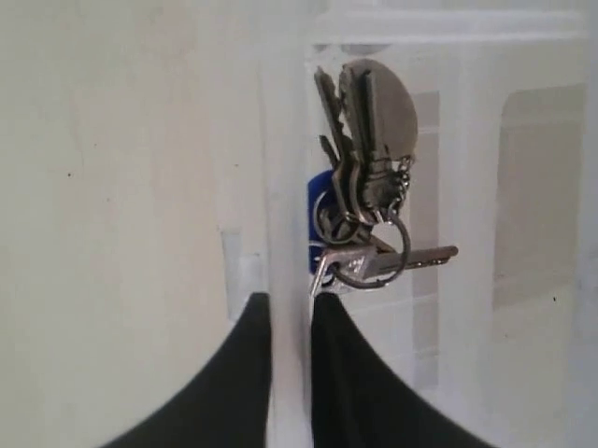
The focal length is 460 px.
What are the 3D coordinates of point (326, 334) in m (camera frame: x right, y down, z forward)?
(0.006, 0.027, 0.095)

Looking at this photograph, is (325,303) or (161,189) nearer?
(325,303)

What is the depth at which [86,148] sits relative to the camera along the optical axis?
273 millimetres

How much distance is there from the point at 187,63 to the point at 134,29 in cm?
3.5

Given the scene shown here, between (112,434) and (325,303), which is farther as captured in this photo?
(112,434)

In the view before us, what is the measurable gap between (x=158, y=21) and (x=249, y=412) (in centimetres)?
26.0

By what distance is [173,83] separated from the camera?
287mm

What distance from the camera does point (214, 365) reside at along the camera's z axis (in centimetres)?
8.3

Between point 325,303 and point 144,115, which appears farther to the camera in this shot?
point 144,115

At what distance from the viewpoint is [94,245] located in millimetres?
283

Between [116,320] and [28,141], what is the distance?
0.121m

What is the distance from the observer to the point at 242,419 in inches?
2.71

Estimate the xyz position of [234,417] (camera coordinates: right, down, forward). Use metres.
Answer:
(-0.009, 0.031, 0.067)

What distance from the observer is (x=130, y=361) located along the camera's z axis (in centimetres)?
30.5

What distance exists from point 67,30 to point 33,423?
235 mm

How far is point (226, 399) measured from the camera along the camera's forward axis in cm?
7.1

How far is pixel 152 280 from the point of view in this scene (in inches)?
11.88
